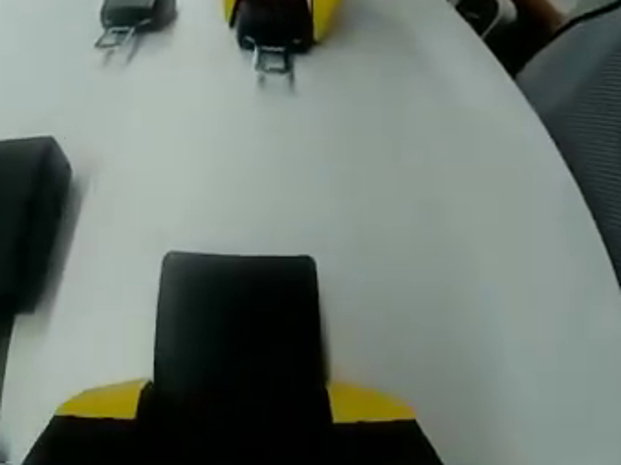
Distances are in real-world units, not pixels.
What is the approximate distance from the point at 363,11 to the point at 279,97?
0.531 feet

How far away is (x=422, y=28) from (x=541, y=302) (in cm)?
25.5

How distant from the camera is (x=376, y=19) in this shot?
302mm

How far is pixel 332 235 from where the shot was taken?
173mm

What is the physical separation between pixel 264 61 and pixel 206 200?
0.372 feet

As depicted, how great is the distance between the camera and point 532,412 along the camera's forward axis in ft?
0.463

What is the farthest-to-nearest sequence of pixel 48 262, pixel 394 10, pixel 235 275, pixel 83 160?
pixel 394 10 → pixel 83 160 → pixel 48 262 → pixel 235 275

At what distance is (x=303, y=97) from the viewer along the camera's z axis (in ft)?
0.730

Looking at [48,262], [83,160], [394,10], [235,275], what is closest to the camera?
[235,275]

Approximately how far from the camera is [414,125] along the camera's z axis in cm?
22.5

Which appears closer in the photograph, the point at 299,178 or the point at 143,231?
the point at 143,231

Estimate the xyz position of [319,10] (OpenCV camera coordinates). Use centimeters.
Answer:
(1.2, -15.1, 23.7)

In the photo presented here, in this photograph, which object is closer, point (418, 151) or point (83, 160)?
point (83, 160)

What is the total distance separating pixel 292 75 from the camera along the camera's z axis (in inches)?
9.22

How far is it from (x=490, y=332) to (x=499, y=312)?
0.012 meters

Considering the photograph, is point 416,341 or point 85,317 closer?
point 85,317

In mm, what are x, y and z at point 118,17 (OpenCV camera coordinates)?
(-133, -157, 224)

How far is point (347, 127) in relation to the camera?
214 mm

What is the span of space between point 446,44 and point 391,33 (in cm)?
5.2

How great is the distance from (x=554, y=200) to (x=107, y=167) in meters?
0.262

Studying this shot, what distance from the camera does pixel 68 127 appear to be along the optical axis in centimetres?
18.3

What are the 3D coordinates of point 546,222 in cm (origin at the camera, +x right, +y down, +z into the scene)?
(14.3, -0.3, 20.2)

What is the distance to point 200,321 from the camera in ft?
0.336
